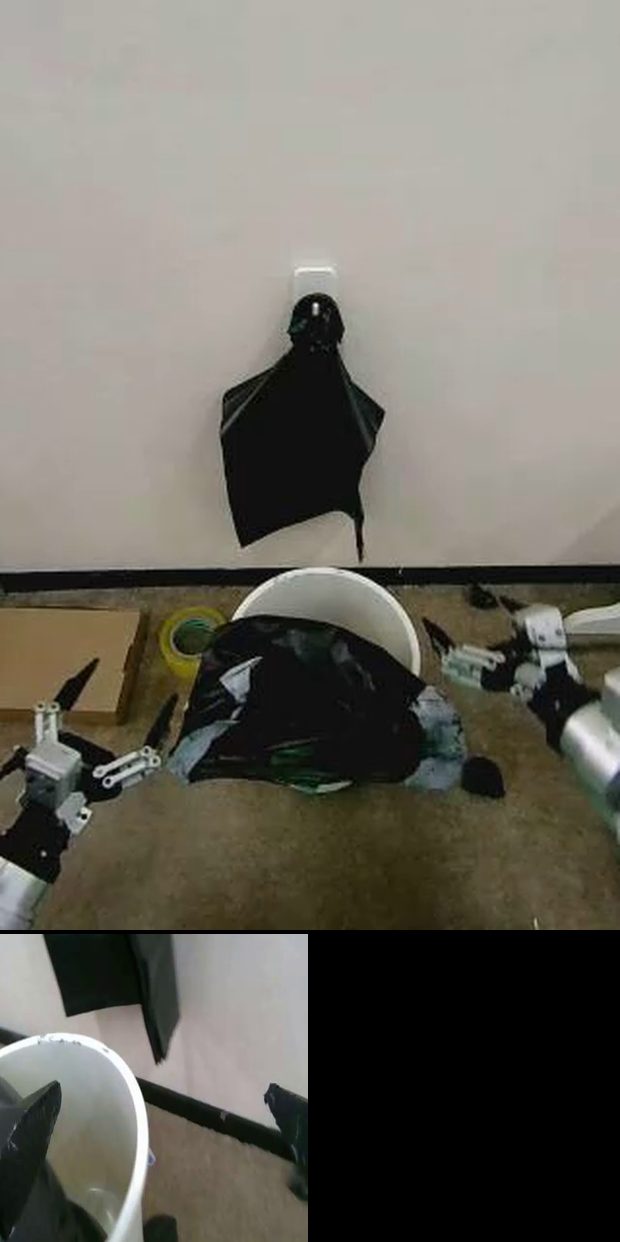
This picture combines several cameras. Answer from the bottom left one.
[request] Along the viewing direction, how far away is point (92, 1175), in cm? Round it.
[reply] 42 centimetres.
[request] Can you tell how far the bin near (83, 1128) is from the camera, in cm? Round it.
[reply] 37 centimetres.
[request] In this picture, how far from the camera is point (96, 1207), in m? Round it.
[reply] 0.42 metres.
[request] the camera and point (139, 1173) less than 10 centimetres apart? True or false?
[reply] False.
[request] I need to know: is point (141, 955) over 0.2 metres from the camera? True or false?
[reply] True.
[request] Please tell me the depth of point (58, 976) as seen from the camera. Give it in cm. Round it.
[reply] 41 centimetres.
